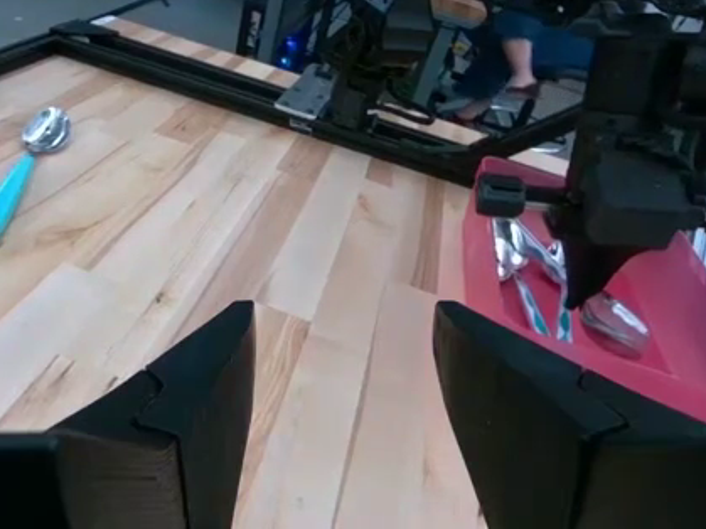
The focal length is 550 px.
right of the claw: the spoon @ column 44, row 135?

No

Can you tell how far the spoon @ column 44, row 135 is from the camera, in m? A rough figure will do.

0.48 m

